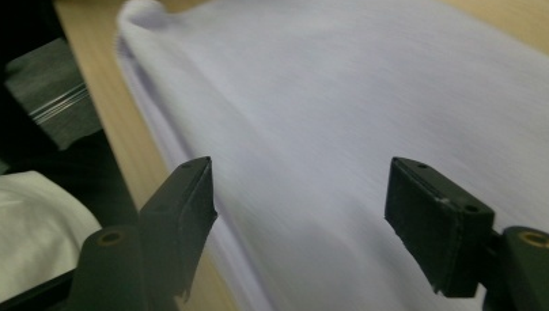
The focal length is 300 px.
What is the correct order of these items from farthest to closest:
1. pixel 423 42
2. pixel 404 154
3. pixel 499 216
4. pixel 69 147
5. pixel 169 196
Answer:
pixel 69 147, pixel 423 42, pixel 404 154, pixel 499 216, pixel 169 196

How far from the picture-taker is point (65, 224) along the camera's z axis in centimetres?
22.7

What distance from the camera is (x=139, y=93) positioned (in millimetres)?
206

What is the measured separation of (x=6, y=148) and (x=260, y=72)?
0.405 meters

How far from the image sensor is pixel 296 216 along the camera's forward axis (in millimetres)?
146

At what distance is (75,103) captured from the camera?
1.219m

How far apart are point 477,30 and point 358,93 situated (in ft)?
0.298

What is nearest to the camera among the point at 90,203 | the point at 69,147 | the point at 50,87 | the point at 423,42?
the point at 423,42

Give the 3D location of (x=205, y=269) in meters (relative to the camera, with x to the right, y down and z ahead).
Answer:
(-0.033, 0.054, 0.140)

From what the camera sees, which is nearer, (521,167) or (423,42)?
(521,167)

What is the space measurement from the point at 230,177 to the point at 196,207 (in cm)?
8.0

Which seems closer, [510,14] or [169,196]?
[169,196]

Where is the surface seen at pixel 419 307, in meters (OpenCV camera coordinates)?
(0.059, 0.062, 0.119)

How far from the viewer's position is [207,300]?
0.132 meters

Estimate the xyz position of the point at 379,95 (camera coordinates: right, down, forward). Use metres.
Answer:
(0.062, -0.035, 0.175)

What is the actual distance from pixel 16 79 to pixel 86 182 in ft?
5.089

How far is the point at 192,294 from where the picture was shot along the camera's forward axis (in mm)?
135

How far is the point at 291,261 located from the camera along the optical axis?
0.445ft

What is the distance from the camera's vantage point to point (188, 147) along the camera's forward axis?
176 mm

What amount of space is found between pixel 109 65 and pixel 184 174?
19.1 cm

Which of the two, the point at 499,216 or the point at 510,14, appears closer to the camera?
the point at 499,216

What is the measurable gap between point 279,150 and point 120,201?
169 millimetres

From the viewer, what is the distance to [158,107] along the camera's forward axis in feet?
0.646
